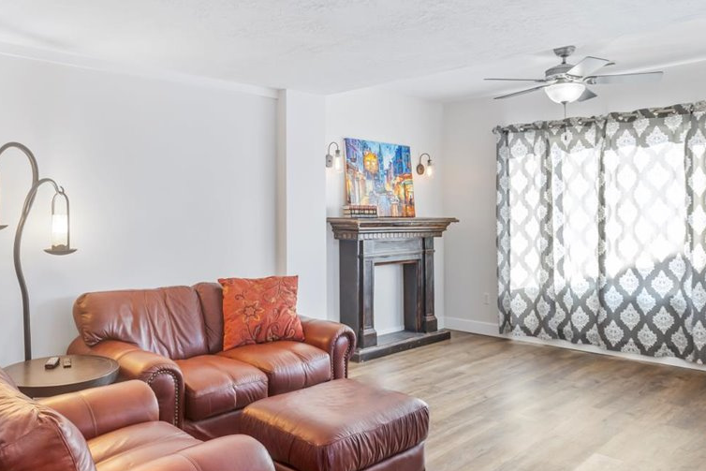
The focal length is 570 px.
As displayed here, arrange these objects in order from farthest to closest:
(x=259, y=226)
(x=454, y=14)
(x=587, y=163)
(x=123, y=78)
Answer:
(x=587, y=163)
(x=259, y=226)
(x=123, y=78)
(x=454, y=14)

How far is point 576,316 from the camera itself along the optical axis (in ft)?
19.0

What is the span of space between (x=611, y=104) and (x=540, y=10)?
2977 mm

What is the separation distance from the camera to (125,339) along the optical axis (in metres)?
3.38

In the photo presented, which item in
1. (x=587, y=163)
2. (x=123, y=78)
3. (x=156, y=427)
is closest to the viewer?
(x=156, y=427)

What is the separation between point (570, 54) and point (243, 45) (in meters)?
2.47

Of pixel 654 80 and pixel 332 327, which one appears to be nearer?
pixel 332 327

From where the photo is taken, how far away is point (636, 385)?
4.63 metres

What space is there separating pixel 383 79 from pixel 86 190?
2268 mm

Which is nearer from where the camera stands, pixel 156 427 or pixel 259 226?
pixel 156 427

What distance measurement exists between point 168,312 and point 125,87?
1.53 metres

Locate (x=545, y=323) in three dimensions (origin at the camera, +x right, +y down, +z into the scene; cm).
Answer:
(197, 92, 601)

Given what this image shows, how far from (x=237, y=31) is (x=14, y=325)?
216 centimetres

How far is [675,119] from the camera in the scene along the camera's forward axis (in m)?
5.20

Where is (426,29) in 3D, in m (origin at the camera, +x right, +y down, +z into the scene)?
(0.39, -1.11, 3.25)

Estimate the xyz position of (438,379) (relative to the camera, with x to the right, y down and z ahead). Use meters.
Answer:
(0.70, 1.20, 4.71)

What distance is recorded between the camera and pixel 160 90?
4035 mm

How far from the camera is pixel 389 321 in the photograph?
6.18m

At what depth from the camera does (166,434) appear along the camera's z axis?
2.12 meters

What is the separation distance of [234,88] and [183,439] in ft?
10.1

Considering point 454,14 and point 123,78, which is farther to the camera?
point 123,78

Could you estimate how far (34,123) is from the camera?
3.40m

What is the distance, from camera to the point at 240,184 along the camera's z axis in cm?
453
